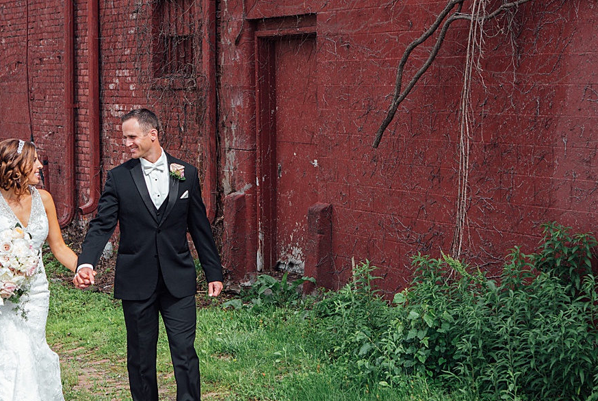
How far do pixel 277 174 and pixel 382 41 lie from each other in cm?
233

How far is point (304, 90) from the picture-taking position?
983 centimetres

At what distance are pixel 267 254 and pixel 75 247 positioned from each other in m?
3.72

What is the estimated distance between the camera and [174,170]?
601 centimetres

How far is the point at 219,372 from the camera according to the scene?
7.42 m

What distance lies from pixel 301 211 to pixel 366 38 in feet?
6.81

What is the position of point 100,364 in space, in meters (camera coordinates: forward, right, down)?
(8.16, -1.65, 1.36)

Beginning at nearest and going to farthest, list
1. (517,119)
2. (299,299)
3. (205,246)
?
(205,246), (517,119), (299,299)

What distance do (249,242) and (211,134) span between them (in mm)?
1298

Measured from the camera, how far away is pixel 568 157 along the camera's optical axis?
275 inches

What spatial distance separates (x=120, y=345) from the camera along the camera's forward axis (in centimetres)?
849

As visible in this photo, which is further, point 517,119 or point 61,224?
point 61,224

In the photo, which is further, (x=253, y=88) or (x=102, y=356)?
(x=253, y=88)

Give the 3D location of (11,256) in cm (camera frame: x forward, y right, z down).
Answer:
(573, -168, 32)

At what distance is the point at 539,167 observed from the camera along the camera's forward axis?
7199 mm

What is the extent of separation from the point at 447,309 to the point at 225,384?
68.6 inches

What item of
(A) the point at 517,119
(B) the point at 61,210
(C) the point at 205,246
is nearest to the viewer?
(C) the point at 205,246

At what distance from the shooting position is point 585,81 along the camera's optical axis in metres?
6.83

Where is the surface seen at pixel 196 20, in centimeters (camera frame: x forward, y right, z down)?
(1104, -117, -205)

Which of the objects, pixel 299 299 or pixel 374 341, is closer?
pixel 374 341

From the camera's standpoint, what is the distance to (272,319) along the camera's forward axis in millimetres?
8725

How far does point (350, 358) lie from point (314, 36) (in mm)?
3792

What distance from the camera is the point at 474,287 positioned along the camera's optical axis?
728cm
